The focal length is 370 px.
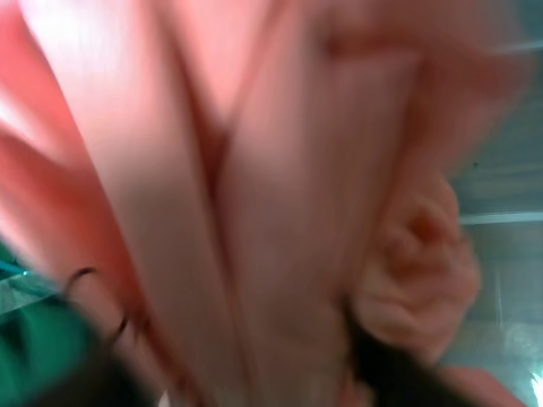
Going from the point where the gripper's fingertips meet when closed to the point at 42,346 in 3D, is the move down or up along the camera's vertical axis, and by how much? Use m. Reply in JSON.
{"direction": "down", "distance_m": 0.021}

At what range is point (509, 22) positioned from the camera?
0.152 meters

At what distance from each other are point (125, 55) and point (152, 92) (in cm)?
1.6

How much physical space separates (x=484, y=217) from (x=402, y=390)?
115mm

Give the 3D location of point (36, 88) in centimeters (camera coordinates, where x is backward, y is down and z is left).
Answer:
(-13.3, -4.3, 8.9)

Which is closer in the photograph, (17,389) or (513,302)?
(17,389)

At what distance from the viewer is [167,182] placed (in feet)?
0.380

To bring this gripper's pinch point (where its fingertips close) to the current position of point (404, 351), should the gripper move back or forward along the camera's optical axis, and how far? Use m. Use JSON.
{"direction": "back", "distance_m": 0.021}

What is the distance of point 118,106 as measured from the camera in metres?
0.120

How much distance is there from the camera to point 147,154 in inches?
4.61

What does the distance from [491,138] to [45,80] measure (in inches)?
7.12

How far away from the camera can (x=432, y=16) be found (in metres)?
0.145

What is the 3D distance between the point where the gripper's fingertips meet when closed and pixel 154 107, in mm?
78

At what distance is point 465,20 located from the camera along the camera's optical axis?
0.481ft

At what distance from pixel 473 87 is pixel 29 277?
0.193m

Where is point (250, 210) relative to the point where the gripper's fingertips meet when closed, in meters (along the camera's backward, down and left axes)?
(-0.021, -0.032, 0.002)

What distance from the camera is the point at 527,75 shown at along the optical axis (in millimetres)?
154

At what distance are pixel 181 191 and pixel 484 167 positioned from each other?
128mm

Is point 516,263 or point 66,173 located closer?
point 66,173

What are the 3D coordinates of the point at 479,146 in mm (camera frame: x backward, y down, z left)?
(-159, -24, -88)

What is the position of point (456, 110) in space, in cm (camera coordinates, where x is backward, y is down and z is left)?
(-15.4, -3.8, -7.6)

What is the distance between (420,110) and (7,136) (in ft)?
0.526

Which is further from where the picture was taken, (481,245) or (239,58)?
(481,245)

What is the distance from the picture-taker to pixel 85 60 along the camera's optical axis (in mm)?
123

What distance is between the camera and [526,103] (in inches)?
6.11
